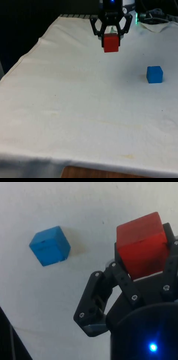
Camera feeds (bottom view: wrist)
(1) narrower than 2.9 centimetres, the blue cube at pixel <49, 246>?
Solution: No
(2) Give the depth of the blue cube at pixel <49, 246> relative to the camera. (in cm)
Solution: 40.1 centimetres
